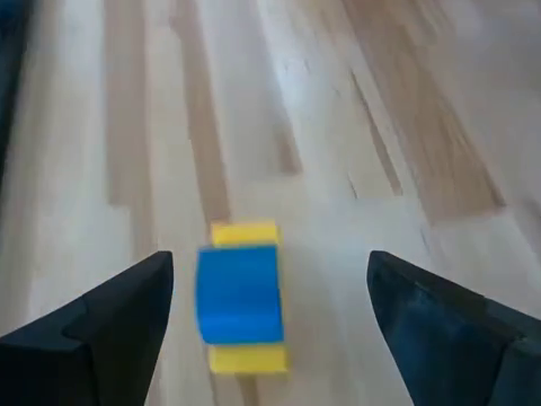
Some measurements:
Along the approach axis only, how far from the fingertips to the blue block at column 237, row 275?
0.016 m

up or down in the picture so the gripper points at the blue block at column 237, row 275
Down

fingers to the yellow block at column 263, row 359 how far
0.047 m

How far to the left or right of where the gripper is pointing is the blue block at column 237, row 275?
0.012 m left

